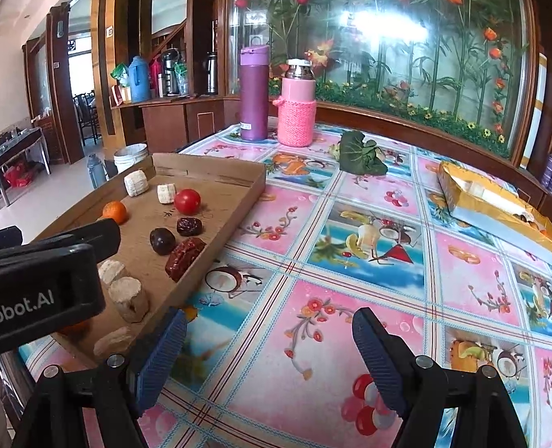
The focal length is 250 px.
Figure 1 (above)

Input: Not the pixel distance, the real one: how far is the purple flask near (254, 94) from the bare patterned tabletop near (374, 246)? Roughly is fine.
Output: 41 centimeters
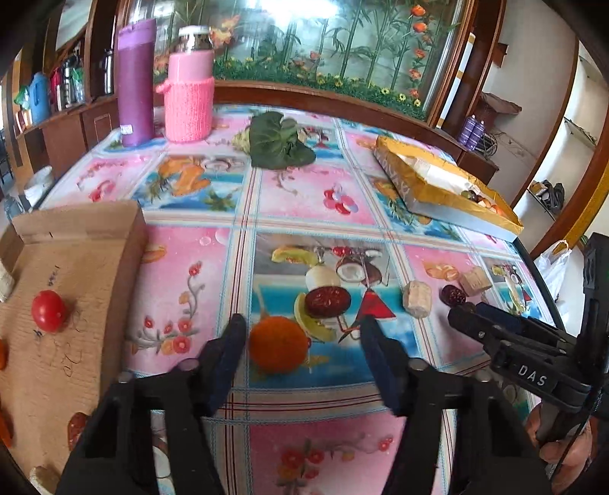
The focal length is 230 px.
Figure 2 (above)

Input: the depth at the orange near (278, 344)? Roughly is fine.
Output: 12 centimeters
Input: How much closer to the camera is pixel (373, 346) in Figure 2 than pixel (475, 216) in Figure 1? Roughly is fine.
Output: 21 centimeters
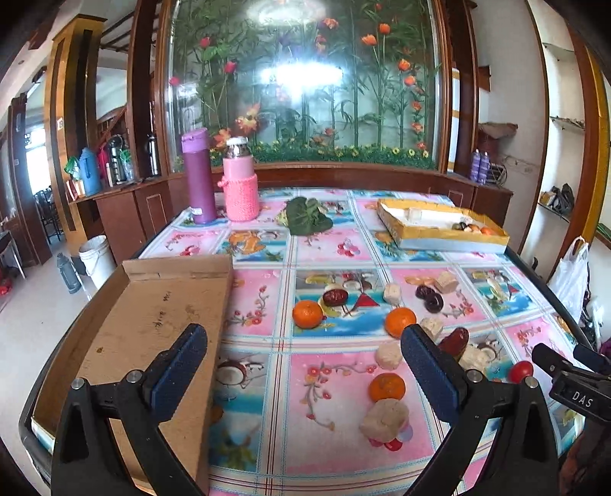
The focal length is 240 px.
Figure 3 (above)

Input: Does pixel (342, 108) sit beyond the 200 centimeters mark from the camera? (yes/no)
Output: no
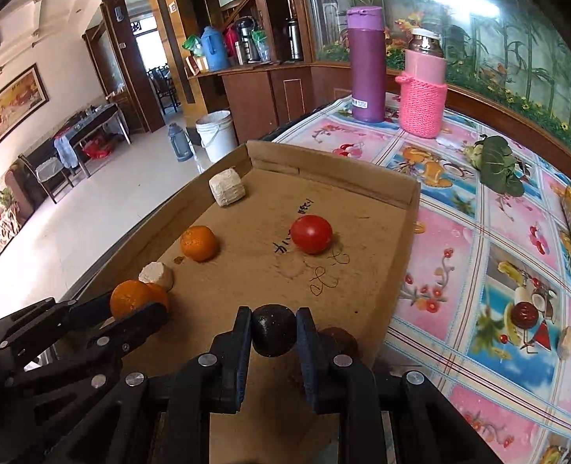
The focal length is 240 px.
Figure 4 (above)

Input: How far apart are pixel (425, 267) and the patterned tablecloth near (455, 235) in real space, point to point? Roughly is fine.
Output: 6 centimeters
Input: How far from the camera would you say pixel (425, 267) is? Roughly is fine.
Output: 18 centimeters
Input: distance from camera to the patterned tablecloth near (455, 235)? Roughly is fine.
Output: 19 centimeters
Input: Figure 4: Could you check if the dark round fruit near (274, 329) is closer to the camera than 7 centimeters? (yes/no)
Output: no
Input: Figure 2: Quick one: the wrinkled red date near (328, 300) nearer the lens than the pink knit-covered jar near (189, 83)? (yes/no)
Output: yes
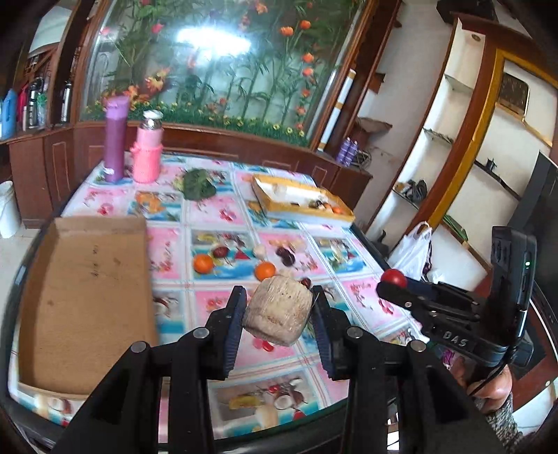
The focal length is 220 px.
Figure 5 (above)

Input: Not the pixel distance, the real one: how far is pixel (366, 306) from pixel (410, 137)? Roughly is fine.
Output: 165 centimeters
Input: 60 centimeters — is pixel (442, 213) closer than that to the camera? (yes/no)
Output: no
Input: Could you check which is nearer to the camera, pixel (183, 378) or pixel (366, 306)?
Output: pixel (183, 378)
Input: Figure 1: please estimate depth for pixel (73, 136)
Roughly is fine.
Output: 260 centimeters
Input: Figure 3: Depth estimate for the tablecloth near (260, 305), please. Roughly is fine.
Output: 29 centimeters
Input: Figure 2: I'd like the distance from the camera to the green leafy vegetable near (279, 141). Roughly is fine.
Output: 28 centimeters
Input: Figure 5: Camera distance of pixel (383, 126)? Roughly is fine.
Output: 157 centimeters
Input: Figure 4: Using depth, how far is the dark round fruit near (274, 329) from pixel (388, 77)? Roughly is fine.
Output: 129 centimeters
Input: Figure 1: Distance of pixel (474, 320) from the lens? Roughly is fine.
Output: 18 centimeters
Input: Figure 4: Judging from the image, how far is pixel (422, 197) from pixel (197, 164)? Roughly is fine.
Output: 204 centimeters
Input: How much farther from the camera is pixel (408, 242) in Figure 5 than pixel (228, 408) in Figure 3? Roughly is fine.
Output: 93 centimeters
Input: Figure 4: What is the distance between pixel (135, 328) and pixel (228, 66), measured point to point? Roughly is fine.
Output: 182 centimeters
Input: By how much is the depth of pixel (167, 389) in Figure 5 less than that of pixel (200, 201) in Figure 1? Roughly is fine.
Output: 13 centimeters
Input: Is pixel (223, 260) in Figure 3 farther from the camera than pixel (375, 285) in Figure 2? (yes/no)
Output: yes
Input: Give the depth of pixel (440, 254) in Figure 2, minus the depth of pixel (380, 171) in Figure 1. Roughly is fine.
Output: -19 centimeters
